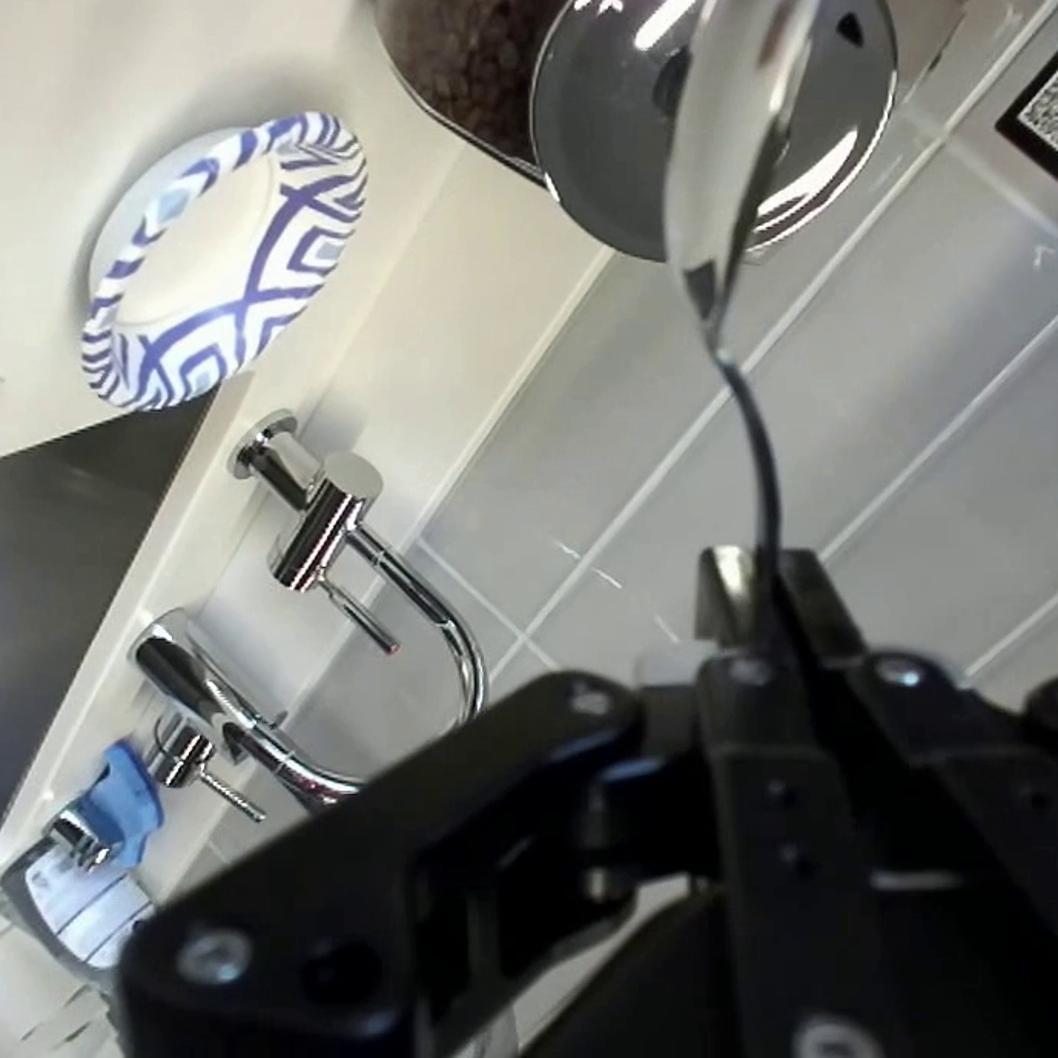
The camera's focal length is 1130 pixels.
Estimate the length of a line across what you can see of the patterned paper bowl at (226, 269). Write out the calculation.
Actual size ≈ 14.3 cm
Opposite edges: (87, 379), (343, 122)
Apparent size = sqrt((343 - 87)^2 + (379 - 122)^2) = 363 px
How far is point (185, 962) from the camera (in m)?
0.083
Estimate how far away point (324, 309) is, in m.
0.658
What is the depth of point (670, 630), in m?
0.717
